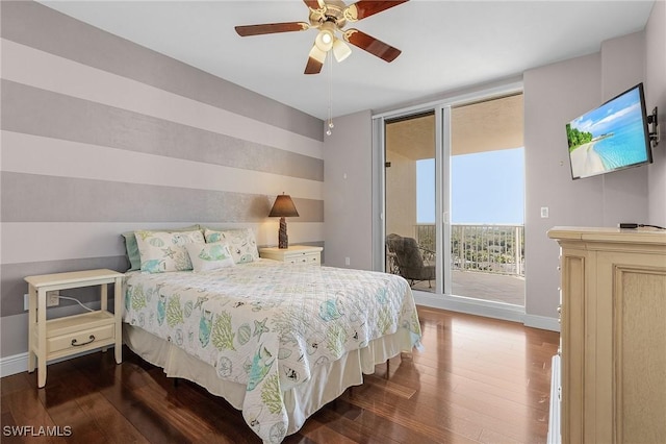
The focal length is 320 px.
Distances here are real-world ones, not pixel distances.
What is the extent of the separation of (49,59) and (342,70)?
249 cm

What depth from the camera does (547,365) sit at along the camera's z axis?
2418 mm

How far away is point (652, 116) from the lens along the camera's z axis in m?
2.16

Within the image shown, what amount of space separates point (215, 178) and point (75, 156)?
126 centimetres

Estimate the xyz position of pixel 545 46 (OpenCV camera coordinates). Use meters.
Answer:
(1.95, -1.60, 2.89)

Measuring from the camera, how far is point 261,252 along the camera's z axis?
3912 mm

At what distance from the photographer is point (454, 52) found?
118 inches

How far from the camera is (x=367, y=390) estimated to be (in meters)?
2.06

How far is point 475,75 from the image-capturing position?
11.4 ft

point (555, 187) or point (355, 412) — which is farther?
point (555, 187)

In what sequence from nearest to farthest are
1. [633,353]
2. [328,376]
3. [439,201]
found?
[633,353]
[328,376]
[439,201]

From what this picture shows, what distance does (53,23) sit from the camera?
7.89ft

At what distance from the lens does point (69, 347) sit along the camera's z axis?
216 cm

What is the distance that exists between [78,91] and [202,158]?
3.72 ft

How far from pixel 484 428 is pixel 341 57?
98.4 inches

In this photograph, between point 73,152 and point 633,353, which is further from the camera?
point 73,152

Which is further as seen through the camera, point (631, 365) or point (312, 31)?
point (312, 31)

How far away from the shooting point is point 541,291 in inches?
129

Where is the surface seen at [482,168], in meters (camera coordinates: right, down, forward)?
(1.94, -0.70, 4.11)

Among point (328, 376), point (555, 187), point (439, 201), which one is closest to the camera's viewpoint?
point (328, 376)

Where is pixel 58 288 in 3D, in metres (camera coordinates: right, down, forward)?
(-1.83, 0.44, 2.11)

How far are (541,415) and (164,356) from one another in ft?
7.95

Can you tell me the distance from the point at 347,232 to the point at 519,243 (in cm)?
269
